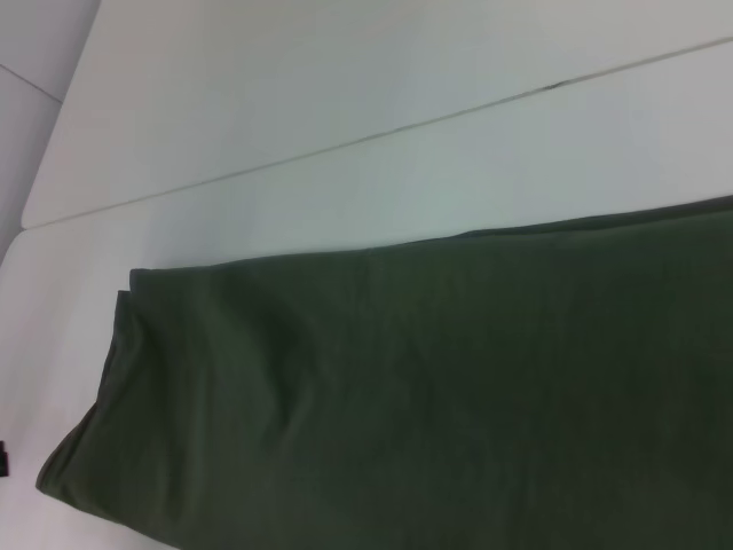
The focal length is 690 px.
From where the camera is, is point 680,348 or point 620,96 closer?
point 680,348

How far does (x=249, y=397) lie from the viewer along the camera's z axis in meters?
0.477

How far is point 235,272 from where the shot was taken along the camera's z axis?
54.3 centimetres

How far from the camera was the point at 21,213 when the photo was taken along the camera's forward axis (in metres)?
0.913

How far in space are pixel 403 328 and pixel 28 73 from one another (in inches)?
30.28

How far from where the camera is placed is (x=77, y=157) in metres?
0.841

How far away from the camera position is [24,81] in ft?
3.058

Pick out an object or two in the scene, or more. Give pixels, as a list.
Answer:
- band [434, 402]

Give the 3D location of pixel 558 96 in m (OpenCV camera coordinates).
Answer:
(0.108, -0.105, 0.407)

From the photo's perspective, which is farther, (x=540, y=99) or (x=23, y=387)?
(x=23, y=387)

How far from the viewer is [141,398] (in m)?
0.547

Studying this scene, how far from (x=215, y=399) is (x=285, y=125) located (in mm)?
232

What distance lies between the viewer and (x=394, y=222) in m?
0.452

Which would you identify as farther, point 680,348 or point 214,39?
point 214,39

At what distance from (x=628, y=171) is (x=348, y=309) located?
7.43 inches

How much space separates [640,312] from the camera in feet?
1.062

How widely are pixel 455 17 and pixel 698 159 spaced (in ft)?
0.738

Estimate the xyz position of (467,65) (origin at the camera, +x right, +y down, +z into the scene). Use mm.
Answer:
(63, -141, 467)
